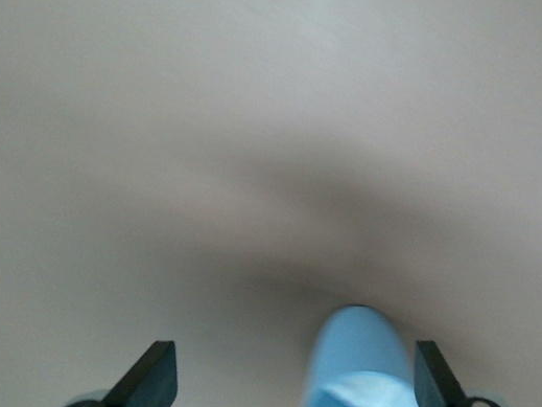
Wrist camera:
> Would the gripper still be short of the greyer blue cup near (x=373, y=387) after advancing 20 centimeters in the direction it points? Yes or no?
no
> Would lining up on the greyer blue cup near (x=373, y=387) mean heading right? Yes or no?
yes
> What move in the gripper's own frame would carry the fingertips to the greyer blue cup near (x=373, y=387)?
4.8 centimeters to the right, 8.9 centimeters down, 12.4 centimeters forward
